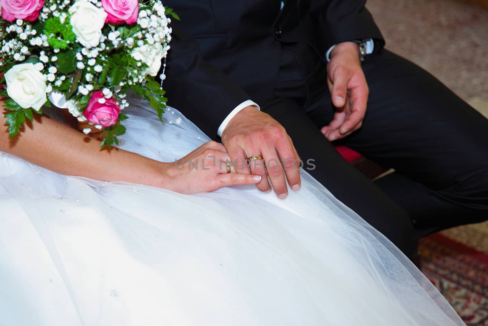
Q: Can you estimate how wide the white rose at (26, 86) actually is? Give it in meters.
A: I'd put it at 0.067 meters.
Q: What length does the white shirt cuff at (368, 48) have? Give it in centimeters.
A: Best guess, 10.1 centimeters.
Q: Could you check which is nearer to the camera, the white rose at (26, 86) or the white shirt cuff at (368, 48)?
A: That's the white rose.
